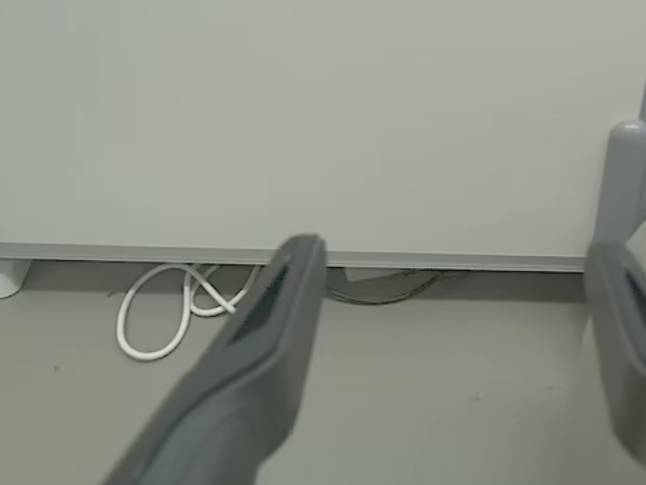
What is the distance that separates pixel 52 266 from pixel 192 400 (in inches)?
34.08

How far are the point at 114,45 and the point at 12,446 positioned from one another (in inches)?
14.59

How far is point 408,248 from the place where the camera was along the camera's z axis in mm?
702

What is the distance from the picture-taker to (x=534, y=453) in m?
0.58

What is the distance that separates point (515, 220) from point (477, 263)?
0.07 meters

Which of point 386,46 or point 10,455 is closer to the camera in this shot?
point 386,46

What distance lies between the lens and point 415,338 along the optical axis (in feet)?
2.36

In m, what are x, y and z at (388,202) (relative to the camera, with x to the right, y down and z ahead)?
(0.065, -0.040, 0.675)

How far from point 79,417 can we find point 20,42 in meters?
0.35

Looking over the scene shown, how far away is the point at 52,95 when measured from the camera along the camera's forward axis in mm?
674

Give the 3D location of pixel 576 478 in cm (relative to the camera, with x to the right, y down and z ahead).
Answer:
(14.0, 13.4, 35.5)

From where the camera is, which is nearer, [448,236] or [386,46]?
[386,46]

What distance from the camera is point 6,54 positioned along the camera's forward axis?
2.158 feet

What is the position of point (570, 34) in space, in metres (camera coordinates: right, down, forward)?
(0.211, -0.181, 0.542)

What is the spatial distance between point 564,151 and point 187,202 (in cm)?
38.3

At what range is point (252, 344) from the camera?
0.09m

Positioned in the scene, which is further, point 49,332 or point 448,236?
point 49,332

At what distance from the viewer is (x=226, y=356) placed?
0.09 metres

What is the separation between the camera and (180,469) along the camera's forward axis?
2.78 inches

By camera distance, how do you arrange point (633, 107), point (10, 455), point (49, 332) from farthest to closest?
point (49, 332) > point (10, 455) > point (633, 107)

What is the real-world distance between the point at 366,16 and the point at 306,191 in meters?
0.19

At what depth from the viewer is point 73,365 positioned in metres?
0.74

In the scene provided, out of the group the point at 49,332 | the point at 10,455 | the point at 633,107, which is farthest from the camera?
the point at 49,332
